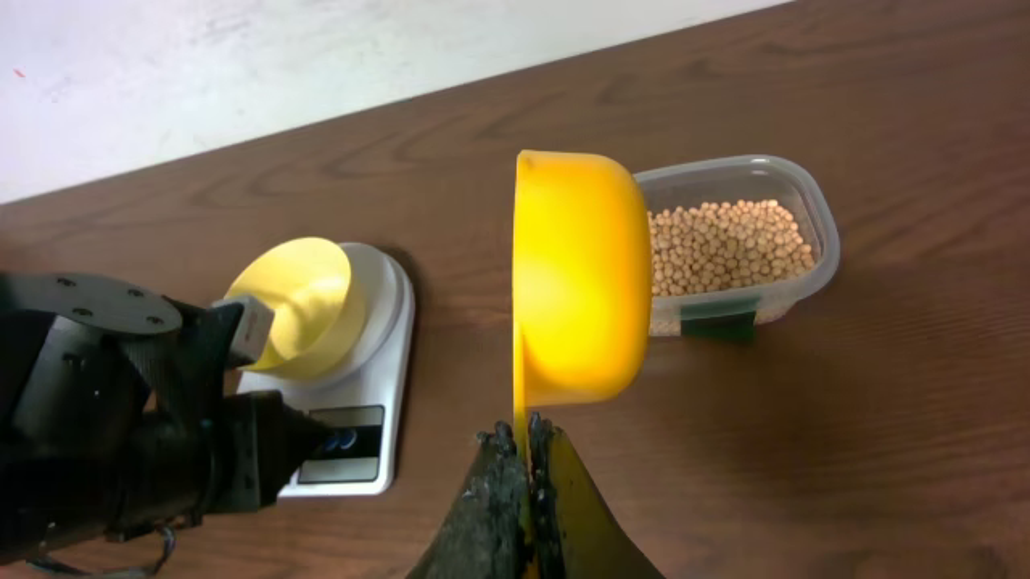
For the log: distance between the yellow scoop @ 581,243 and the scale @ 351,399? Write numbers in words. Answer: Three hundred forty-six millimetres
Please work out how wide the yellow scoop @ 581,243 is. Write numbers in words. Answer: Twenty-six millimetres
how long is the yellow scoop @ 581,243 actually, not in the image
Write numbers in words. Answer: Fifty-three millimetres
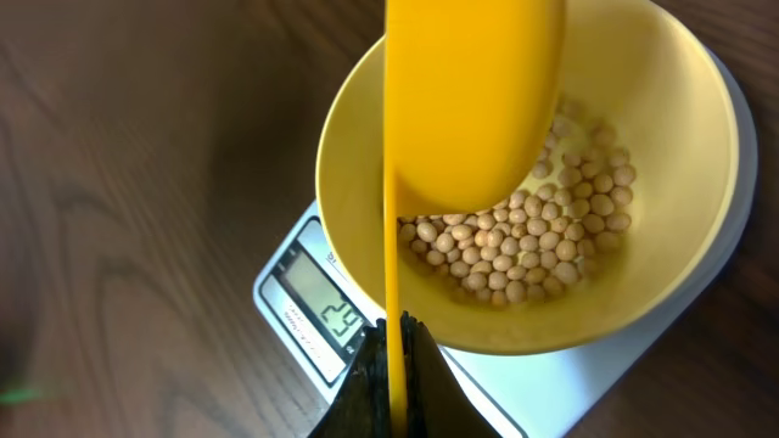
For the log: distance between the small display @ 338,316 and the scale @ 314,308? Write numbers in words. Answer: Fifteen millimetres
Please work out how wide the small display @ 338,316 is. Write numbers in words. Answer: Seventeen millimetres
